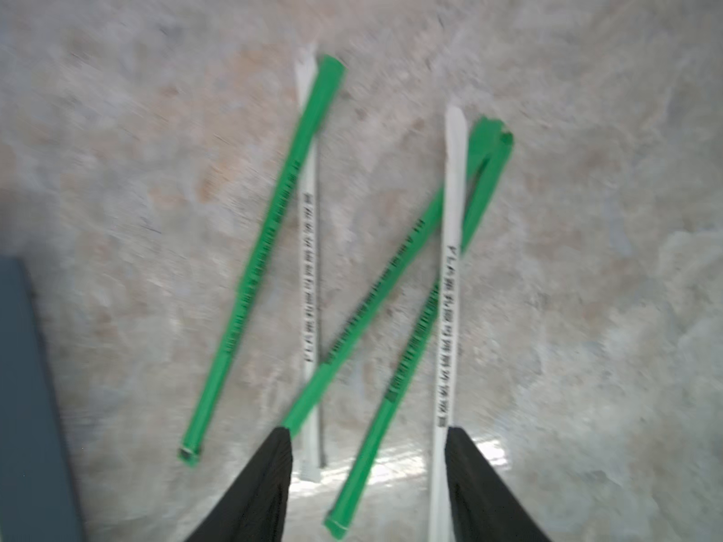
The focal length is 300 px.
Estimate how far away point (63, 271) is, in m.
0.197
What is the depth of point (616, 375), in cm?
16.4
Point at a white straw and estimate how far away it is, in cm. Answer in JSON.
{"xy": [457, 127], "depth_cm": 17.3}
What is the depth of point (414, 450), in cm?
17.5
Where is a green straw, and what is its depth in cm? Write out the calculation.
Position in the image: (330, 72)
Edge pixels: (187, 463), (335, 59)
Size in pixels = √((335 - 187)² + (463 - 59)²) = 430 px
Real size ≈ 24.2 cm
Depth = focal length × real size / size in pixels = 300 × 24.2 / 430 = 16.9 cm
